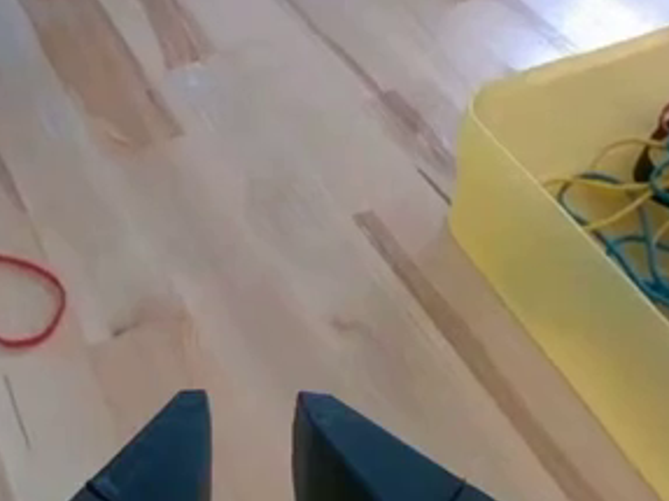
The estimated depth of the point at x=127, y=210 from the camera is 33.4 cm.
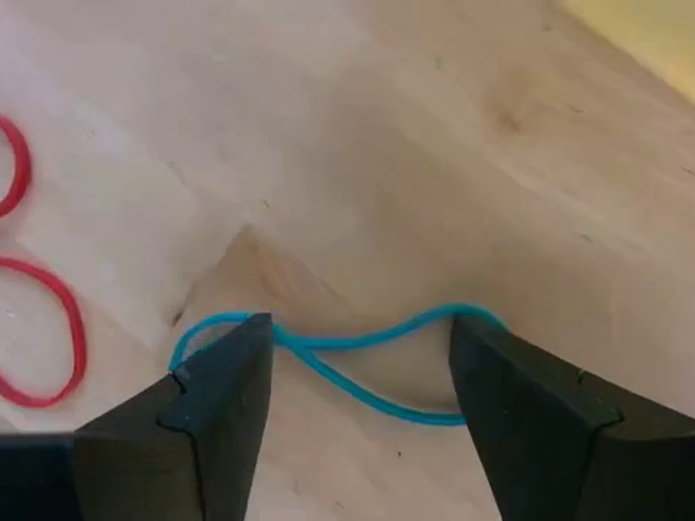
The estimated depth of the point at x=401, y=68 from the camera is 9.2 cm.
